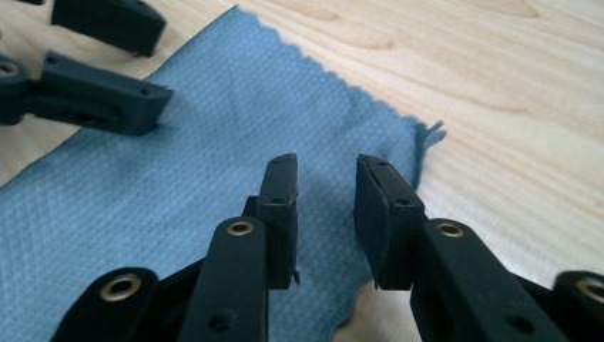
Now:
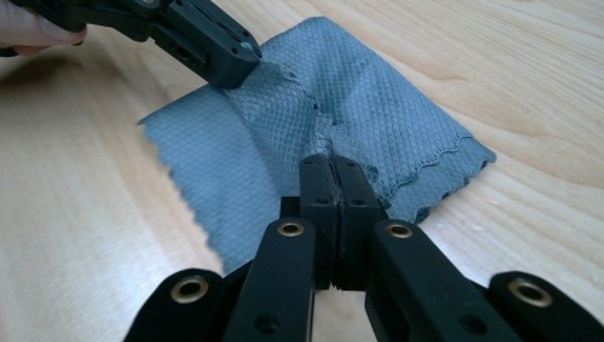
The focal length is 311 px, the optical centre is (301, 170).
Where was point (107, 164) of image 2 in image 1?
out of view
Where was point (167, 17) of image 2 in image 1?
moved
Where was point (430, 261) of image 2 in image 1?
on the gripper
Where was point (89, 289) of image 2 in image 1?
out of view
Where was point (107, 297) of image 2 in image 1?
out of view
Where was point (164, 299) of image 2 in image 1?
on the gripper
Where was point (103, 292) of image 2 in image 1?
out of view
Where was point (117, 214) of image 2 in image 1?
out of view
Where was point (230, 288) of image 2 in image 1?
on the gripper
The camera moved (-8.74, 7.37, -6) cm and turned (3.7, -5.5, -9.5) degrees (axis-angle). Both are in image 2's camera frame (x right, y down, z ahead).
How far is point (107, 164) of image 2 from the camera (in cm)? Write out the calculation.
In image 1: out of view, so can't triangulate
Estimated depth ≈ 15.3 cm
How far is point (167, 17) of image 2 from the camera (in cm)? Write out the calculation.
In image 1: it moved, so can't triangulate
Estimated depth ≈ 12.2 cm
